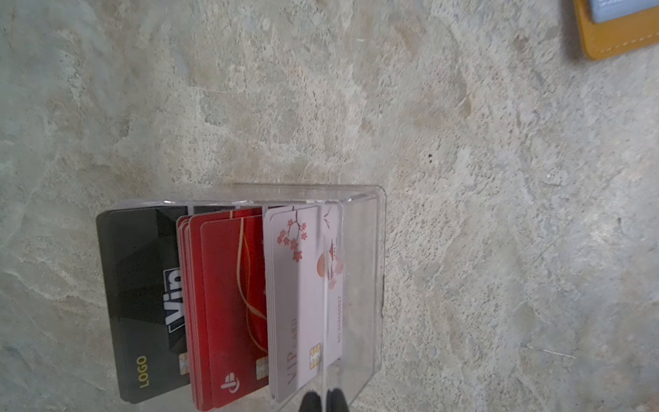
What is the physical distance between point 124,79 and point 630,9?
0.26m

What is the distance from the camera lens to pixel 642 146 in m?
0.15

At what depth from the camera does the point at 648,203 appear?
15.7 cm

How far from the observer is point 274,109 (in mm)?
187

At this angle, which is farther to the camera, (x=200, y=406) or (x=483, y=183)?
(x=483, y=183)

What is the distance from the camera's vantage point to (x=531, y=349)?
17.7cm

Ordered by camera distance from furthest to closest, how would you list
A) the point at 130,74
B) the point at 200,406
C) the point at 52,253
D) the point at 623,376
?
the point at 52,253 → the point at 130,74 → the point at 623,376 → the point at 200,406

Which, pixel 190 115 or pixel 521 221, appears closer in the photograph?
pixel 521 221

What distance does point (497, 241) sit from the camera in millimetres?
173

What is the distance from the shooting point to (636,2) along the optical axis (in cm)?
14.0

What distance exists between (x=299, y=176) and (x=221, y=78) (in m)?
0.07

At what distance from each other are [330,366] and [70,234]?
0.681 feet

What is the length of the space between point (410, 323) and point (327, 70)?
143mm

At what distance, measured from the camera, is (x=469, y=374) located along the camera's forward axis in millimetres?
185

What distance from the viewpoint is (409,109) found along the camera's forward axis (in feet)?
0.57

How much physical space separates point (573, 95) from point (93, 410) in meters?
0.38

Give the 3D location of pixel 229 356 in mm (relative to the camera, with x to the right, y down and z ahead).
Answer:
(-48, 68, 150)

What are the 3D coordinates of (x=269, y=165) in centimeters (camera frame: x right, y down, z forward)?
(-3.7, -2.2, 19.3)

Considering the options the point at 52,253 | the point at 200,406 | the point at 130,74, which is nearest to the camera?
the point at 200,406

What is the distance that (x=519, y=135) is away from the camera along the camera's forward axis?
16.4cm

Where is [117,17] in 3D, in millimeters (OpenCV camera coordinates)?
(-130, -107, 199)

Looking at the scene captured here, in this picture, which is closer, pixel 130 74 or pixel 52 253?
pixel 130 74

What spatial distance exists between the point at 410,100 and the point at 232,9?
0.11 meters
